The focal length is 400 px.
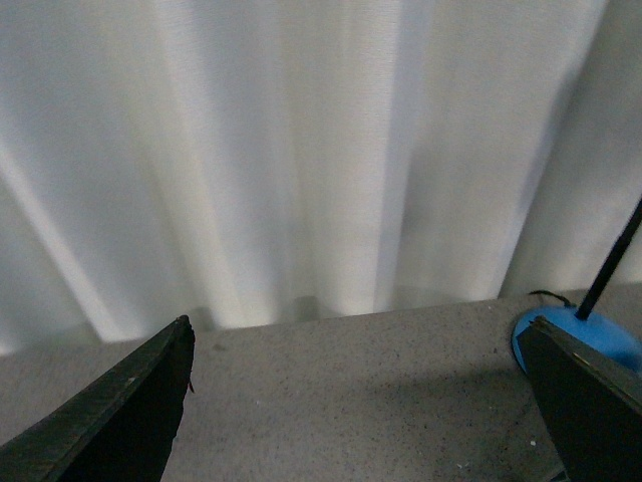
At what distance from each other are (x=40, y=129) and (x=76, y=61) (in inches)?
2.50

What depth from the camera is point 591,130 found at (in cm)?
40.4

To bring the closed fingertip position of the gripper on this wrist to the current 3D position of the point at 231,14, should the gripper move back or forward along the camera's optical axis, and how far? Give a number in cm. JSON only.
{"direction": "forward", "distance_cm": 19.0}

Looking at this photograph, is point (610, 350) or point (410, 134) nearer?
point (410, 134)

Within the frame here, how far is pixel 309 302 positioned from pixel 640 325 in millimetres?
404

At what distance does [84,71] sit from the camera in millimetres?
310

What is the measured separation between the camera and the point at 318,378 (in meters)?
0.427

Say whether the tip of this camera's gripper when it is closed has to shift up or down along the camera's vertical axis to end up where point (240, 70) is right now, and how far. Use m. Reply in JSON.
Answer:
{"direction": "up", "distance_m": 0.161}

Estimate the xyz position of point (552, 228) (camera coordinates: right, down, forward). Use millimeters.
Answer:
(283, -23, 487)

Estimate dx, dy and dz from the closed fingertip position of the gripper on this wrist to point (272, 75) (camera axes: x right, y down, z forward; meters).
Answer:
(-0.049, -0.162, 0.226)

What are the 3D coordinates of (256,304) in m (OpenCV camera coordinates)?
(-0.075, 0.067, 0.467)

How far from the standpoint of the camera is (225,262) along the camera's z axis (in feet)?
1.362

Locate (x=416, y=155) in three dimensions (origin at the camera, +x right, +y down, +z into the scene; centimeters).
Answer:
(9.3, -8.9, 38.8)

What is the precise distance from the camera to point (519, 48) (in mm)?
336

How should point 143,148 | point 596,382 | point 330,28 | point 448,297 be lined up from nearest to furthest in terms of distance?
point 596,382 → point 330,28 → point 143,148 → point 448,297

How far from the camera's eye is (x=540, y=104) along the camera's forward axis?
35.5 cm

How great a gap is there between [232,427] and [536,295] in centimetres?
41.0

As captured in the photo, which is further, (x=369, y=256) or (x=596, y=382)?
(x=369, y=256)

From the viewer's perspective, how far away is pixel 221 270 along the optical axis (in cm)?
42.3

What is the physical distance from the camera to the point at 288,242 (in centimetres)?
43.9

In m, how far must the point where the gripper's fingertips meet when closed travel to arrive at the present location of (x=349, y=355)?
0.363

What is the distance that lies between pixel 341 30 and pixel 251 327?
337 millimetres

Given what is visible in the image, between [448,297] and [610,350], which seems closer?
[610,350]

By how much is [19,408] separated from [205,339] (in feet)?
0.628

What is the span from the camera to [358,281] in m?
0.455

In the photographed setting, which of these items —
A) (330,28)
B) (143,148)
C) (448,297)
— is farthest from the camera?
(448,297)
